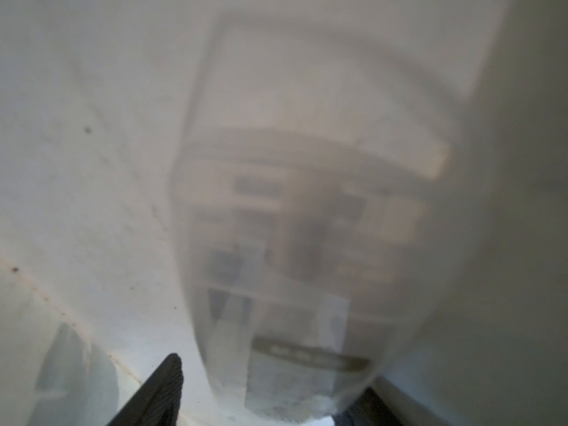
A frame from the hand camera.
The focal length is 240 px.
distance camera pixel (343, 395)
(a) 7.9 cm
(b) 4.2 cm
(a)
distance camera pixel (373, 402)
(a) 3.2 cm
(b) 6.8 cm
(b)
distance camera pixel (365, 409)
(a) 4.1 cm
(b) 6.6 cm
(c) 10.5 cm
(b)
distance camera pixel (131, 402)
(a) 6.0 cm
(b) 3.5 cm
(a)
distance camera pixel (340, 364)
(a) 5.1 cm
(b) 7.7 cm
(b)
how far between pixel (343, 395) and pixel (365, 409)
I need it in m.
0.014 m.
